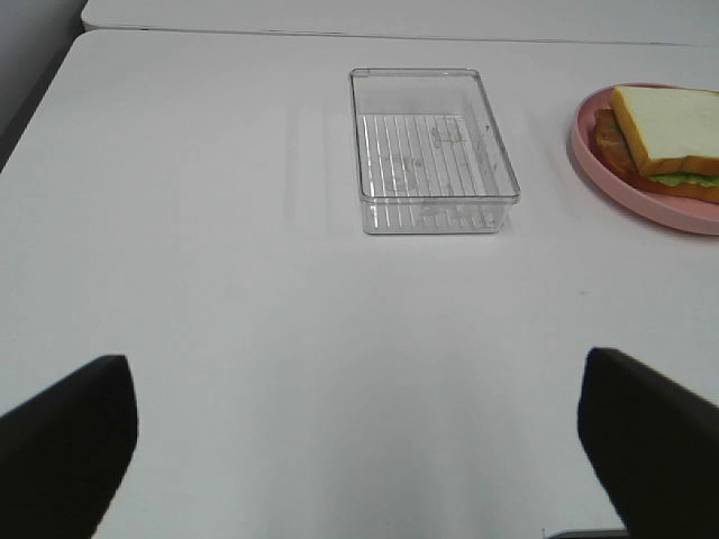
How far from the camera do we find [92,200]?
1.609 ft

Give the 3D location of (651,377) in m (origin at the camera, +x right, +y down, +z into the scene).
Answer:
(0.054, 0.024, 0.102)

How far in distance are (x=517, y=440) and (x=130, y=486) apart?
24.4 cm

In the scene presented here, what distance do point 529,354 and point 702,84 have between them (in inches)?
17.89

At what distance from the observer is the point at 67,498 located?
0.310 feet

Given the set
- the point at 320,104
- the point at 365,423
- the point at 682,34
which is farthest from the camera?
the point at 682,34

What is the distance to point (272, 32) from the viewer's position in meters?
0.687

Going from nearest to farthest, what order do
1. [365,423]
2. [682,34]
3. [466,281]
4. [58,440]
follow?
[58,440]
[365,423]
[466,281]
[682,34]

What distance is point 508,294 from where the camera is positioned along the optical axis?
443 mm

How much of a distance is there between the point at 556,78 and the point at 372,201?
32.8cm

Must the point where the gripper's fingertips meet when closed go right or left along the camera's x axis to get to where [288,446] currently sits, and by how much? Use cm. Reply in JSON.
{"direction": "left", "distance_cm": 4.4}

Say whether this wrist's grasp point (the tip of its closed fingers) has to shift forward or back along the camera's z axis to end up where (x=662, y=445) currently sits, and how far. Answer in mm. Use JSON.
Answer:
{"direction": "back", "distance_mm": 27}

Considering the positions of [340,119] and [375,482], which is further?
[340,119]

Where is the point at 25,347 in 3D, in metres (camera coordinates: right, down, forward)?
(-0.234, 0.072, 0.395)

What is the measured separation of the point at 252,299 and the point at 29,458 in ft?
1.142

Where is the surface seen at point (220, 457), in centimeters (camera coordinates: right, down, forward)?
(-8.6, 13.4, 35.1)

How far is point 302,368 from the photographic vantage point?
39.3 centimetres

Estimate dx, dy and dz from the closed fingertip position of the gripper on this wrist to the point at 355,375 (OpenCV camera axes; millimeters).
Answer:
(-1, 61, 271)

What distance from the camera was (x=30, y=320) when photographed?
1.342ft

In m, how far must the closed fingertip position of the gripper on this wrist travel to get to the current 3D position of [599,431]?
0.050

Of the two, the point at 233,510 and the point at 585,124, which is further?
the point at 585,124

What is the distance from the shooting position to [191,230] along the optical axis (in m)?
0.473

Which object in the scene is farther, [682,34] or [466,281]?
[682,34]

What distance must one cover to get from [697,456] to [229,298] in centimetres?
37.7

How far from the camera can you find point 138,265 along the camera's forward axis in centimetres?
44.6

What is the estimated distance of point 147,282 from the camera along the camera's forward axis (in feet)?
1.430

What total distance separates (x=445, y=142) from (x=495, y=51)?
193mm
